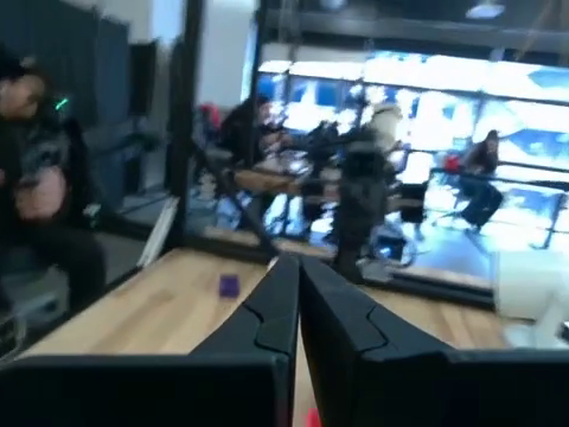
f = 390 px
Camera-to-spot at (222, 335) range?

64 mm

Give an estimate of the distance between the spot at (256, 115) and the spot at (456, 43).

2843 mm

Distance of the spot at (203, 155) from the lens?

774 mm

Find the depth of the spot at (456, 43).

3892 mm

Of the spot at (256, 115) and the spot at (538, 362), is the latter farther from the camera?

no

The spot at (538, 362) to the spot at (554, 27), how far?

4789 mm

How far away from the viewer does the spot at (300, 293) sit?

88 mm

